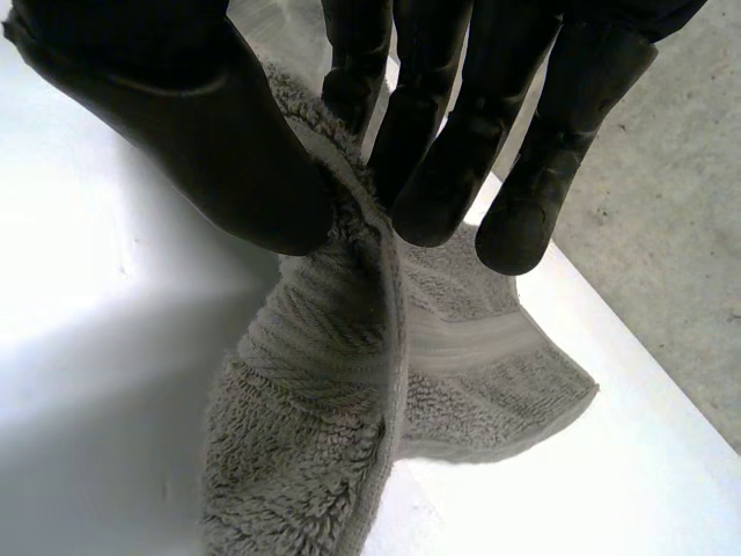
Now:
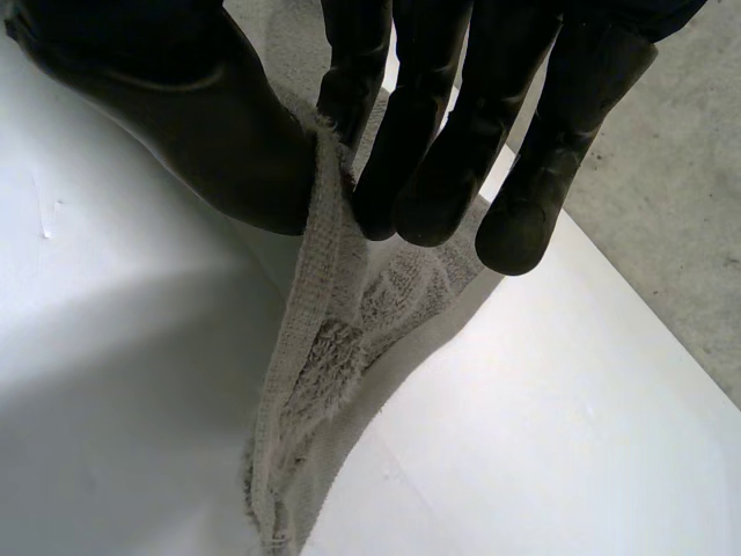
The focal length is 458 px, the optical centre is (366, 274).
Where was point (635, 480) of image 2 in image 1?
[648, 529]
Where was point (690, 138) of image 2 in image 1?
[691, 199]
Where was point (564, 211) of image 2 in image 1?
[571, 262]
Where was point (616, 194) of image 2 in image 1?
[621, 249]
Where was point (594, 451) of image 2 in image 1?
[607, 497]
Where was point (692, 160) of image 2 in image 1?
[694, 220]
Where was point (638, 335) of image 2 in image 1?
[645, 387]
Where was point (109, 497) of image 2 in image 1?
[178, 508]
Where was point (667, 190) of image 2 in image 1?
[670, 247]
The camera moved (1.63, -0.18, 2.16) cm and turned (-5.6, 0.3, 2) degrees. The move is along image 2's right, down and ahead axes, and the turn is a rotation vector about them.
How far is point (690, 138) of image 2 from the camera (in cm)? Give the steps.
In image 1: (691, 199)
Lens distortion: small
With the camera's turn undone = (691, 199) rotated by (5.6, -0.3, -2) degrees = (691, 141)
Shift in y = 141 - 138 = 3 px, too small to triangulate
Depth by eye: about 54.9 cm
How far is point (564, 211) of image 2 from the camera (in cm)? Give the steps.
In image 1: (571, 262)
Lens distortion: small
With the camera's turn undone = (571, 262) rotated by (5.6, -0.3, -2) degrees = (568, 210)
Shift in x = 568 - 564 = 4 px, too small to triangulate
Depth by eye: about 64.1 cm
